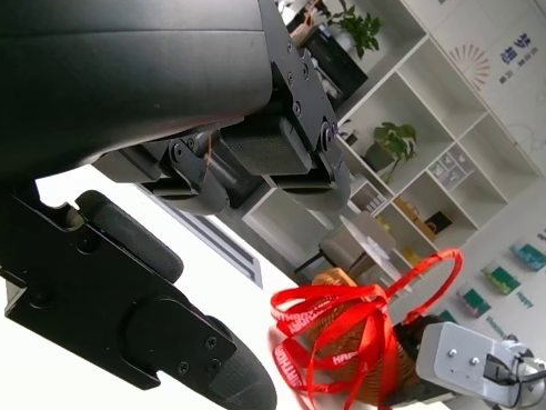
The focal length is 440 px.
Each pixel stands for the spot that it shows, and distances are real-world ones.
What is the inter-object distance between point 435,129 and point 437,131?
0.03 m

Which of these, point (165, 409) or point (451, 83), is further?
point (451, 83)

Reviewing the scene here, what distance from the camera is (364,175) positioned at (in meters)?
3.82

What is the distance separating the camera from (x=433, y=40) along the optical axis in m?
3.51

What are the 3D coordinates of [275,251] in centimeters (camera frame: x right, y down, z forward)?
(2.2, 40.5, 380.2)

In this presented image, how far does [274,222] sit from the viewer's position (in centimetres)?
385.4

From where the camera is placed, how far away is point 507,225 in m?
3.73

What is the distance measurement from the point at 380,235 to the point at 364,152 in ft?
2.64

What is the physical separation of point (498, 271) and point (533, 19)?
2.00 metres

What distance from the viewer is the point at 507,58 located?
357.4 centimetres

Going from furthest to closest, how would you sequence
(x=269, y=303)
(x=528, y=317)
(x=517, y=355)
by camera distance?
(x=528, y=317) > (x=269, y=303) > (x=517, y=355)

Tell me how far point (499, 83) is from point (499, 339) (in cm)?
202.5

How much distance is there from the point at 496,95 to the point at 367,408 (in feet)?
12.15

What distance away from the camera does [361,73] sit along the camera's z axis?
3703 millimetres

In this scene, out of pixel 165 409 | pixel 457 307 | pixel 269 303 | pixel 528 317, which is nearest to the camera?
pixel 165 409

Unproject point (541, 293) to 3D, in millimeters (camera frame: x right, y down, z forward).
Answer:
(1872, 622, 3053)

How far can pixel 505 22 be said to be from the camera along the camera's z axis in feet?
11.51

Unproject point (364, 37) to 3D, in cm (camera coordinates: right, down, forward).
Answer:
(75.2, -138.0, 367.9)

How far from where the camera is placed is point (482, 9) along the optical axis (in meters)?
3.48

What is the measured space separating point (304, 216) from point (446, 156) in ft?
4.48

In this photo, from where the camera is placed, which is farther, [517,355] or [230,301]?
[230,301]

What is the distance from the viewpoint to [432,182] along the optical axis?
4.03 m
